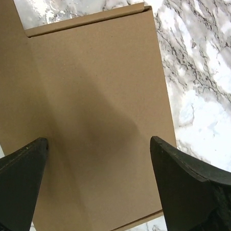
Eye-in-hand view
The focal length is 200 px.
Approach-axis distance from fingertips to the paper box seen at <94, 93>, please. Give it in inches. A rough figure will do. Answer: 1 inch
